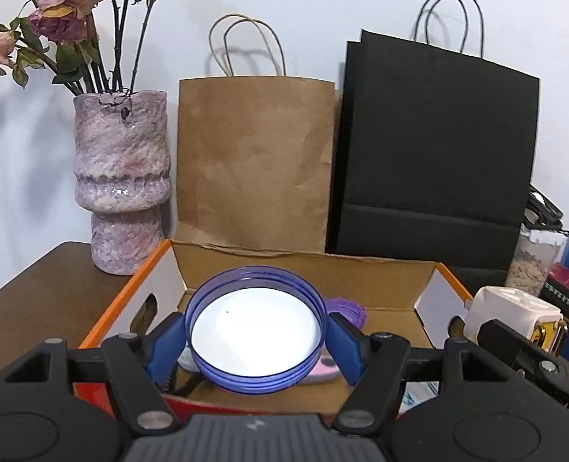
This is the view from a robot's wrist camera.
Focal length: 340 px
lens-to-mottled vase at pixel (121, 178) distance (cm) = 37.3
estimated 3D distance, the round blue lid at pixel (255, 327) to the point at (158, 170) (cm) = 32.0
farther from lens, the black paper bag at pixel (434, 158) or the charger at pixel (513, 307) = black paper bag
camera-to-brown paper bag at pixel (255, 162) distance (cm) = 42.0
lens-to-round blue lid at pixel (255, 327) distance (cm) = 14.8
lens-to-point at (349, 30) distance (cm) = 41.8
